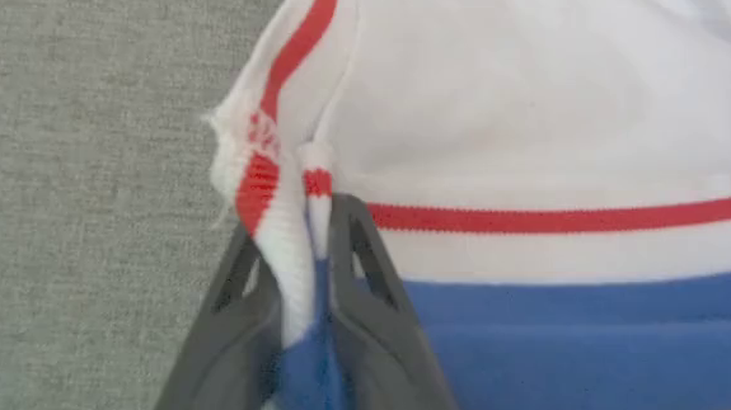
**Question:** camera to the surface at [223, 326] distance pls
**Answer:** It's 7.6 cm away.

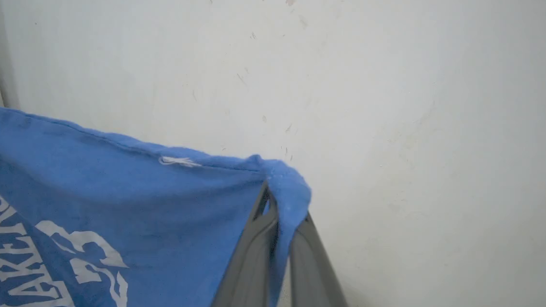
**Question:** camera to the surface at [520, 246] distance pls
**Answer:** It's 45.7 cm away.

